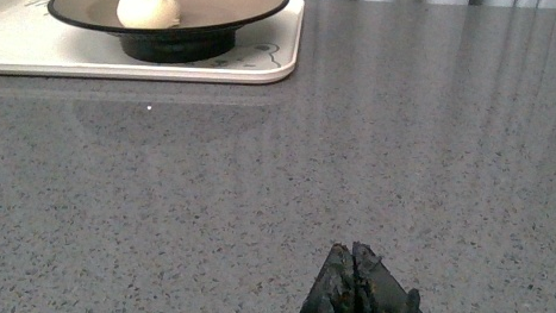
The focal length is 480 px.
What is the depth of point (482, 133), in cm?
34.7
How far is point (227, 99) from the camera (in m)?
0.39
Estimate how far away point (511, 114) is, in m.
0.38
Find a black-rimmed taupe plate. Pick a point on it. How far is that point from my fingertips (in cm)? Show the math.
Where the fingertips would meet: at (337, 256), depth ≈ 10.0 cm
Black-rimmed taupe plate: at (217, 1), depth ≈ 54.3 cm
Forward = object depth − fingertip depth = 54.3 − 10.0 = 44.3 cm
Right of the fingertips ≈ -10.3 cm
Down from the fingertips ≈ -19.2 cm
Distance = √(forward² + right² + down²) = √(44.3² + (-10.3)² + (-19.2)²) = 49.4 cm
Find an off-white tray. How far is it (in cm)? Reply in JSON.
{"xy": [7, 36], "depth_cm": 50.9}
